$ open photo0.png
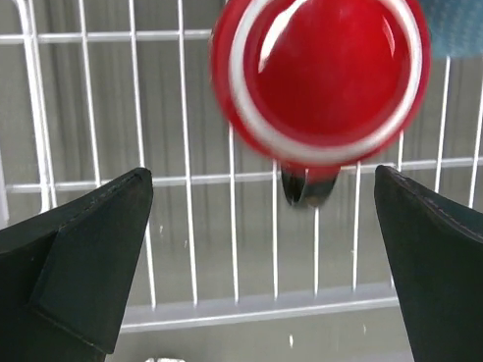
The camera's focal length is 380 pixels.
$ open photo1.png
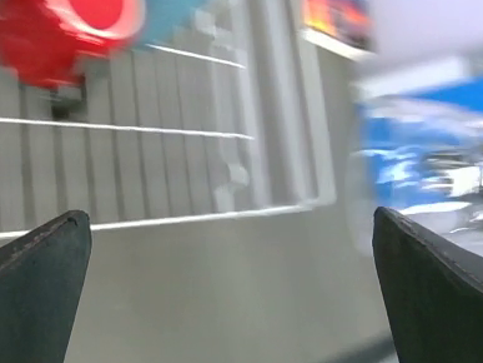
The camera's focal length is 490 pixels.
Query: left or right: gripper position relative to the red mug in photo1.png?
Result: right
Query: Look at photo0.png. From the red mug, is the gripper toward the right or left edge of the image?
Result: left
